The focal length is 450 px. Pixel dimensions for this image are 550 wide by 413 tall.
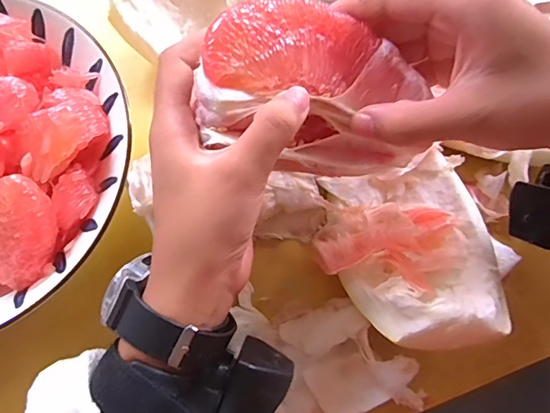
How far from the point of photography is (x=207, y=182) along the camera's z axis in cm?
18.7

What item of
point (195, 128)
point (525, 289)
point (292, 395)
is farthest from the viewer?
point (525, 289)

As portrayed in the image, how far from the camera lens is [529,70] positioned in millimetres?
187

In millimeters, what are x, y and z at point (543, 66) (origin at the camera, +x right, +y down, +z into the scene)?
(108, -56, 187)

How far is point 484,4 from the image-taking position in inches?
7.34

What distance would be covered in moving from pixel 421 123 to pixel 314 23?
0.068 metres

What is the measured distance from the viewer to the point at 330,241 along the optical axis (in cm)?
27.0

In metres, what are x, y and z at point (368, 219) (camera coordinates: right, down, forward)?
(0.056, 0.008, 0.269)

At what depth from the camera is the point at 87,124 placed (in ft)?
0.770

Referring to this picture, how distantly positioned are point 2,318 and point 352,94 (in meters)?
0.200

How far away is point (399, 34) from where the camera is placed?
228mm

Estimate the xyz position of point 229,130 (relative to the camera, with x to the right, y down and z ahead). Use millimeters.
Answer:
(-21, -35, 206)

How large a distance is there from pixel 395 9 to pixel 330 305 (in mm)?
164

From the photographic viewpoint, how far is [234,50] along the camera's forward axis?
197 millimetres

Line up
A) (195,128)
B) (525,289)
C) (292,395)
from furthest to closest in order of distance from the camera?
(525,289)
(292,395)
(195,128)

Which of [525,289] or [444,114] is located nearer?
[444,114]

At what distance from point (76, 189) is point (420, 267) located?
0.190m

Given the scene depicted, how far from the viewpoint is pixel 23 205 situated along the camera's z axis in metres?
0.212

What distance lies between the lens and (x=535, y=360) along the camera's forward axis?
27.1 centimetres

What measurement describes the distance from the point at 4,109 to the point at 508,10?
0.243m

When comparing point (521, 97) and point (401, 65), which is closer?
point (521, 97)

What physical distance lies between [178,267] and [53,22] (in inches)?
7.12

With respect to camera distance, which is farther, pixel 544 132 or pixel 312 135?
pixel 312 135
